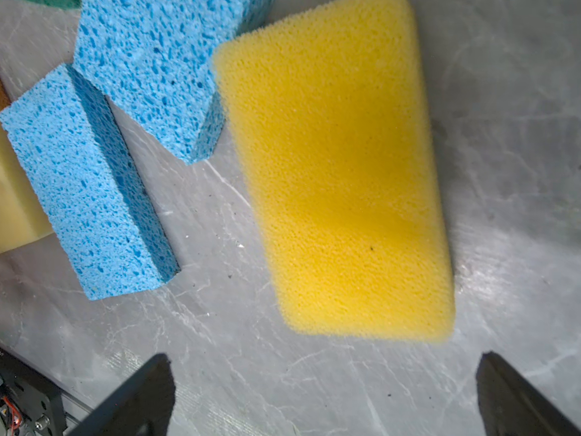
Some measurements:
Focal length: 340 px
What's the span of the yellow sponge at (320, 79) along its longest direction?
10.9 centimetres
